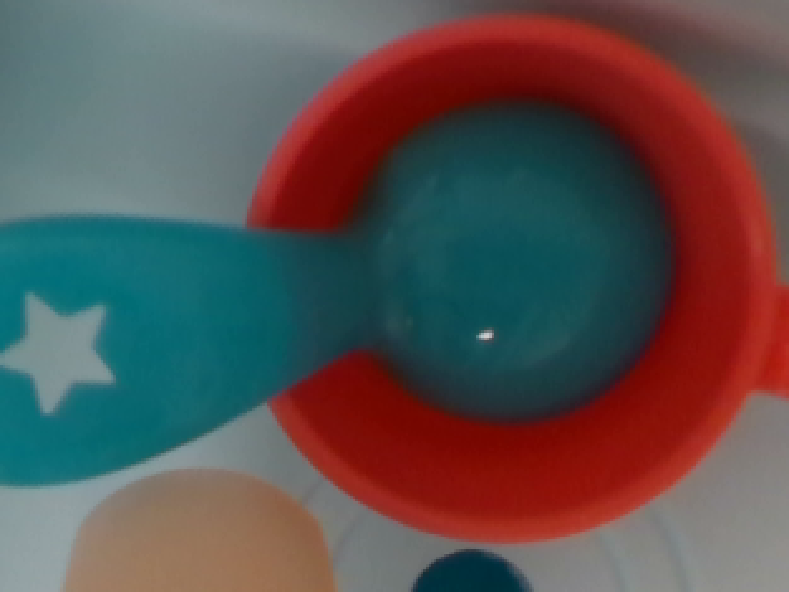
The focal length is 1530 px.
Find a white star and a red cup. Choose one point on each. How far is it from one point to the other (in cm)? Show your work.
White star: at (54, 353), depth ≈ 15.8 cm
Red cup: at (737, 333), depth ≈ 17.2 cm
Difference across the image ≈ 7.5 cm
Depth difference = 17.2 - 15.8 = 1.4 cm
Distance = √(difference across the image² + depth difference²) = √(7.5² + 1.4²) = 7.6 cm
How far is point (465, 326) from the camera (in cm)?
18.8
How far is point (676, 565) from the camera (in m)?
0.213
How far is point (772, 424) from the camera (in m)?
0.212
